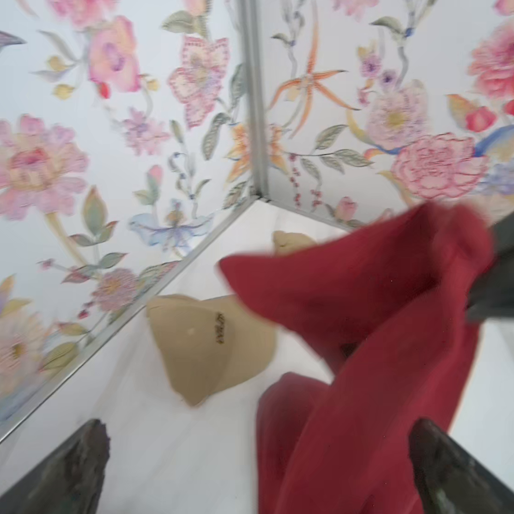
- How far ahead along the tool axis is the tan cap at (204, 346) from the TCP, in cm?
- Estimated 30.5 cm.
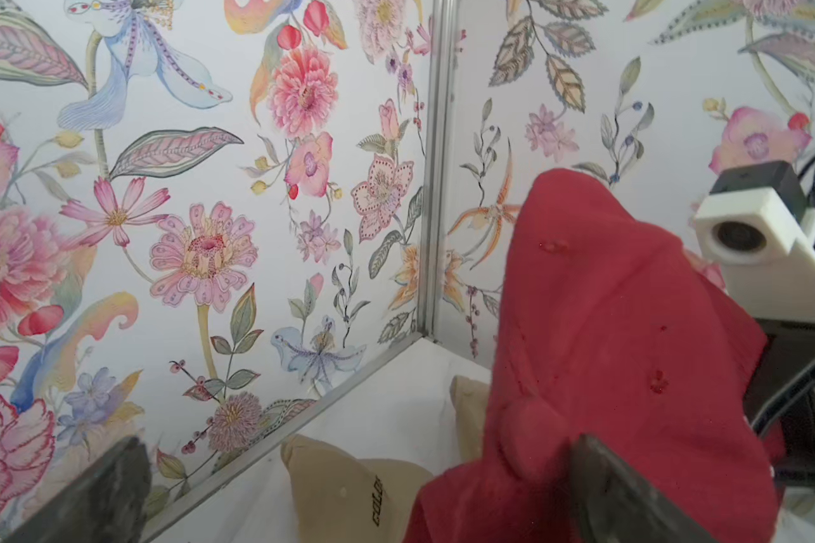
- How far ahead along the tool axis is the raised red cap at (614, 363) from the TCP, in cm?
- Estimated 2.7 cm.
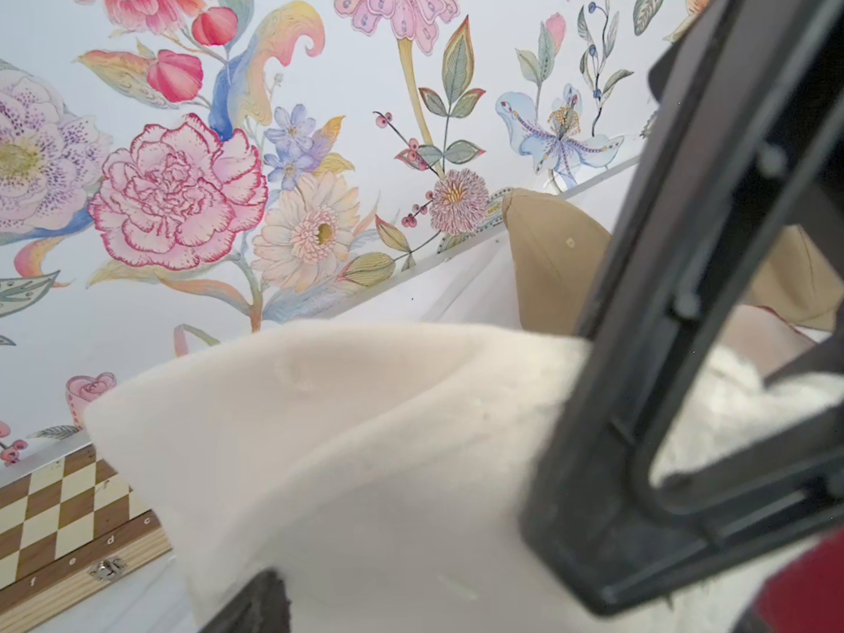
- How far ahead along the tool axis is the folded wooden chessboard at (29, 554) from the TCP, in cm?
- Estimated 18.5 cm.
